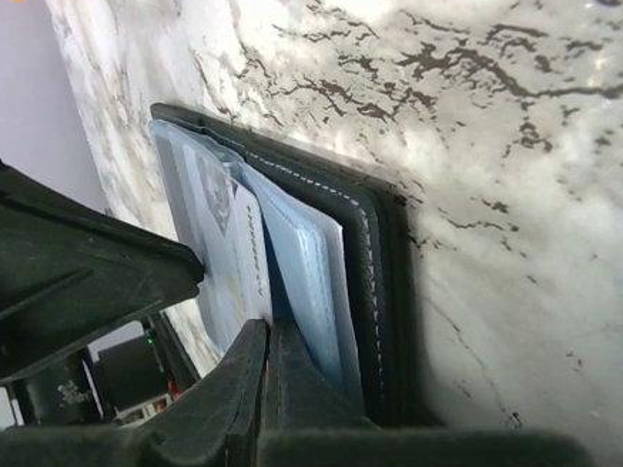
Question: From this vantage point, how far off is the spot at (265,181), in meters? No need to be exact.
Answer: About 0.12 m

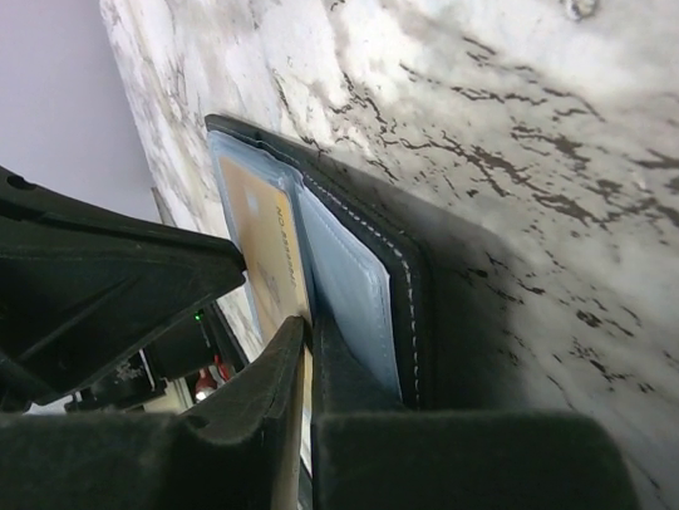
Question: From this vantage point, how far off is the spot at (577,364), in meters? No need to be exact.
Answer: About 0.07 m

